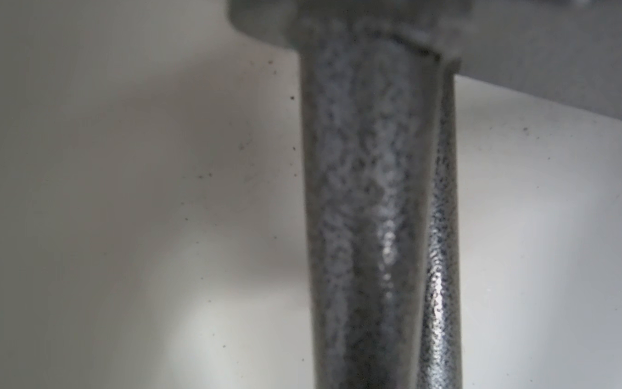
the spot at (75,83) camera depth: 12.1 centimeters
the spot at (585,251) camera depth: 10.8 centimeters
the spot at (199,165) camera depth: 12.3 centimeters
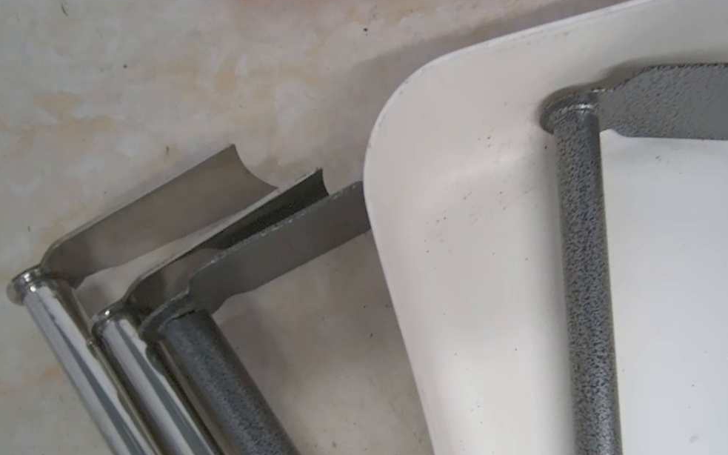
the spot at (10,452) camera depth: 27.1 centimeters
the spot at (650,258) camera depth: 24.2 centimeters
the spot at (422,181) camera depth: 27.1 centimeters
